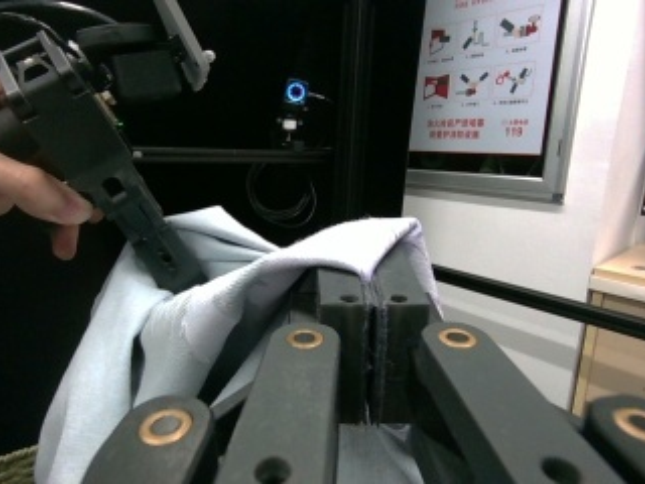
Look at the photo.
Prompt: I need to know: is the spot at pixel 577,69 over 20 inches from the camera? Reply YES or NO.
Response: YES

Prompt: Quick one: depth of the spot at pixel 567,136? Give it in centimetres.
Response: The spot at pixel 567,136 sits about 126.6 centimetres away.

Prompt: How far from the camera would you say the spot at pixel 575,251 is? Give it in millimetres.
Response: Close to 1293 millimetres.

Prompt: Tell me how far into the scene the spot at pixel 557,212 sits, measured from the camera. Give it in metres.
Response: Roughly 1.316 metres from the viewpoint.

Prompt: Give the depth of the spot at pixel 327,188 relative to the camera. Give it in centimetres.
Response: Estimated at 156.6 centimetres.

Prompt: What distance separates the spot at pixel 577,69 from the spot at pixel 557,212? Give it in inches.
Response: Best guess: 16.0 inches.

